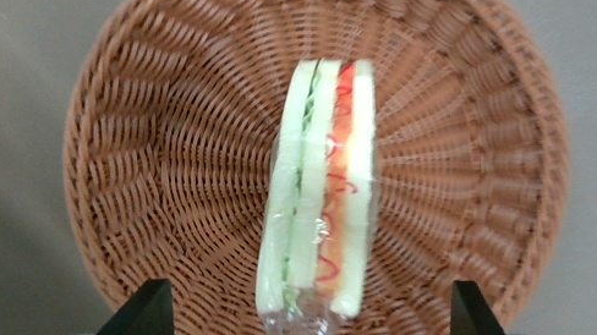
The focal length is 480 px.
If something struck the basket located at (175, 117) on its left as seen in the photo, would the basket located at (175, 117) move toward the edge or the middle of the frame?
the middle

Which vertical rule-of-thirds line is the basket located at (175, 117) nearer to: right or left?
left

